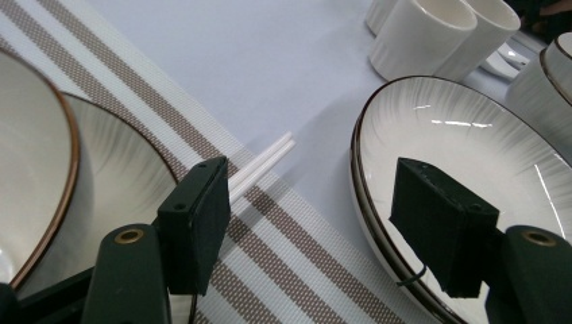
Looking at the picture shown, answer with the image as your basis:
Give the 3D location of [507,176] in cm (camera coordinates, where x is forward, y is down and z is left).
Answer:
(22.3, 1.1, -17.0)

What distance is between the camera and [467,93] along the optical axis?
226mm

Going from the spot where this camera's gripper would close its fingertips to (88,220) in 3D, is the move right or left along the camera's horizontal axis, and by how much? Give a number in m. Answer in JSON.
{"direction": "left", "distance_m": 0.073}

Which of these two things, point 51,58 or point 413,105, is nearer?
point 51,58

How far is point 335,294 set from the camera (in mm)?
156

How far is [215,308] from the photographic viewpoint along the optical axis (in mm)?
137

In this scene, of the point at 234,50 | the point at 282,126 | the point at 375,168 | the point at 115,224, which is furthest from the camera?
the point at 234,50

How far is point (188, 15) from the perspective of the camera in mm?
241

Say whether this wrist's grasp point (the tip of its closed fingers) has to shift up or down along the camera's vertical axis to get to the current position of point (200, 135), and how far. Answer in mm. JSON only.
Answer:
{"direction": "up", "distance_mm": 24}

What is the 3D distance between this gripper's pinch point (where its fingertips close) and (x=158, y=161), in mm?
72

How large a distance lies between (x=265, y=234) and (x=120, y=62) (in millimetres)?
150

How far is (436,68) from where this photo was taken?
250 millimetres

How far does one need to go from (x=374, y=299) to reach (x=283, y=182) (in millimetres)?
83

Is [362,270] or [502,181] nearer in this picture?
[362,270]

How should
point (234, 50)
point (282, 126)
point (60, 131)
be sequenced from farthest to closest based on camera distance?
point (234, 50), point (282, 126), point (60, 131)

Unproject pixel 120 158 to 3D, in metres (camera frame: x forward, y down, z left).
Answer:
(0.142, -0.002, 0.080)

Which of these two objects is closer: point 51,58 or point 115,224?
point 115,224

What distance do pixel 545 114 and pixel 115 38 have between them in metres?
0.325

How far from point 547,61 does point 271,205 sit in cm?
24.4

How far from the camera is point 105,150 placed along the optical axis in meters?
0.142

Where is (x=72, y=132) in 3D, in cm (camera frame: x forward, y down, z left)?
(8.5, -0.9, 6.2)

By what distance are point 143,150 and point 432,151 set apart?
0.194m

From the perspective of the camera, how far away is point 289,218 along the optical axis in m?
0.171

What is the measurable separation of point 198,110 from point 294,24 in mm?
142

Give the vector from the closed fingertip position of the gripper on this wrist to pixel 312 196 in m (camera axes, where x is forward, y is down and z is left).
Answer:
(0.070, 0.014, -0.007)

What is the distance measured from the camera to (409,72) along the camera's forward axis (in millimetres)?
250

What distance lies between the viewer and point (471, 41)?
0.255 metres
